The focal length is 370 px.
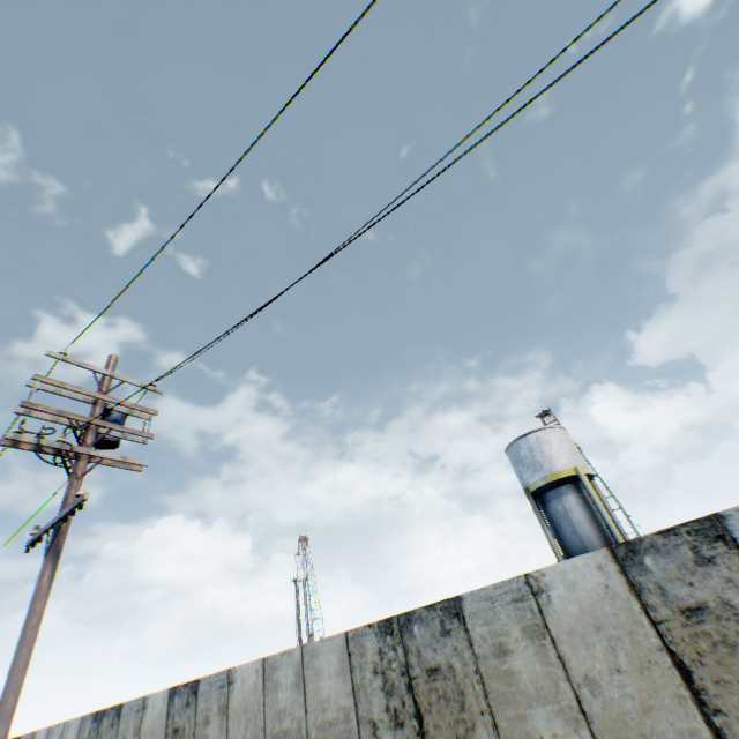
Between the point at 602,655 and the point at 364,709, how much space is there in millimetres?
4012

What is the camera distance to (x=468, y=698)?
5383 mm

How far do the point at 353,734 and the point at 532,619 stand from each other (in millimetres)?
3742

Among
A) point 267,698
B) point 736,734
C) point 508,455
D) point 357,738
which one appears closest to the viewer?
point 736,734

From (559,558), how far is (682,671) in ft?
61.7

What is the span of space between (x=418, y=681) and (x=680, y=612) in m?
3.88

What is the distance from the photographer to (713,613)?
424 centimetres

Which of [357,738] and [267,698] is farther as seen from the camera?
[267,698]

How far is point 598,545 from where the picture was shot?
63.9 feet

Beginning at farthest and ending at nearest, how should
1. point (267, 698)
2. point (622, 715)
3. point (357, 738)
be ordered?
1. point (267, 698)
2. point (357, 738)
3. point (622, 715)

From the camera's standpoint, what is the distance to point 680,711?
4.11 meters

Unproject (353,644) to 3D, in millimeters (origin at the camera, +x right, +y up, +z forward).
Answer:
(-287, -5066, 6797)

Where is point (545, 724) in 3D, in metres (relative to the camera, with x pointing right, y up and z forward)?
(2.27, -4.57, 4.75)

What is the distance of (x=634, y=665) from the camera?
4.46m

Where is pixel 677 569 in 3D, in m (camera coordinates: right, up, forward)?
(3.80, -2.47, 4.56)

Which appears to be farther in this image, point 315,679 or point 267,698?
point 267,698

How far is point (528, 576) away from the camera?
551 centimetres

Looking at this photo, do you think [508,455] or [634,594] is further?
[508,455]

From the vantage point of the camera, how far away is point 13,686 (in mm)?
4992

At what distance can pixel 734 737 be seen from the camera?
12.5ft

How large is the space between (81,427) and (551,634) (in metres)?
8.85

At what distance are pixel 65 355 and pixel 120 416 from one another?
167 cm

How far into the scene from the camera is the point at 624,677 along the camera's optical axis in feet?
14.7
